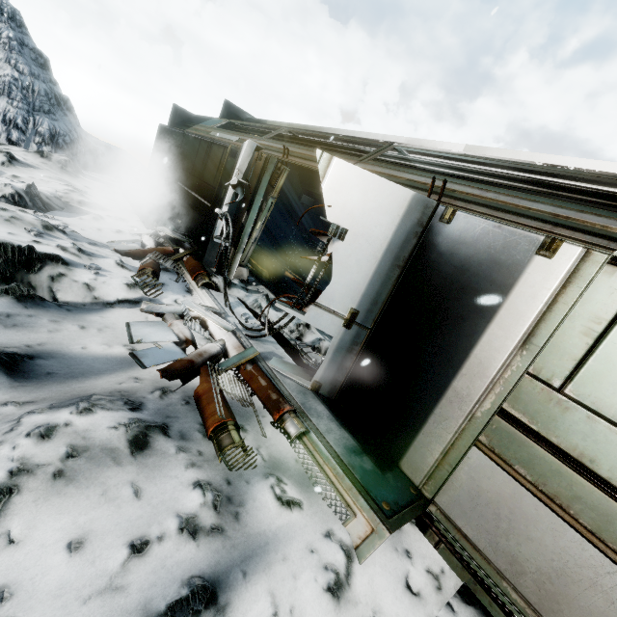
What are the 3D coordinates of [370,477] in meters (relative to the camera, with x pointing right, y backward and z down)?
(0.62, -3.06, 1.68)

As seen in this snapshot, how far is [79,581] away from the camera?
155cm

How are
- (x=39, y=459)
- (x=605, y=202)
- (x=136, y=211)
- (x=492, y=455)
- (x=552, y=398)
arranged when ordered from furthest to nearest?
1. (x=136, y=211)
2. (x=605, y=202)
3. (x=492, y=455)
4. (x=552, y=398)
5. (x=39, y=459)

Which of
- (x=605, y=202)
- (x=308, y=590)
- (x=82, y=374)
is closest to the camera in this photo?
(x=308, y=590)

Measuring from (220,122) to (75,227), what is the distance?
5.80 meters

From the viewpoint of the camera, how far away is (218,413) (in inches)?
111

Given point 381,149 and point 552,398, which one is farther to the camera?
point 381,149

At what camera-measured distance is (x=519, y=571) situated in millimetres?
2408

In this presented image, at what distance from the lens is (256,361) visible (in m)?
4.24

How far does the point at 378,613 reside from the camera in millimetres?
2281

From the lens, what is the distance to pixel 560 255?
8.43 ft

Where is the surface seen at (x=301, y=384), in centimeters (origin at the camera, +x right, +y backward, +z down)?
(-10, -409, 100)

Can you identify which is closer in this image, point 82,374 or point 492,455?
point 492,455

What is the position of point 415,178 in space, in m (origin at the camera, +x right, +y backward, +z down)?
(1.43, -4.12, -1.73)

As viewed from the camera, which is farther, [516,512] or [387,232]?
[387,232]

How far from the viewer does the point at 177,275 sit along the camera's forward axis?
6.43 metres

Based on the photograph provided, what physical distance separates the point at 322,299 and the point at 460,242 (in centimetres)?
162

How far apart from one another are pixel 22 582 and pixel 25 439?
77cm

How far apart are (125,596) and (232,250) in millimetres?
5835

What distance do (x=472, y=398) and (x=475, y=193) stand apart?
7.48ft

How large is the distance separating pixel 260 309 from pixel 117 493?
4.02 metres

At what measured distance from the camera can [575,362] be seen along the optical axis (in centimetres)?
231

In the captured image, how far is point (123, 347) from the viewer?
3857 millimetres
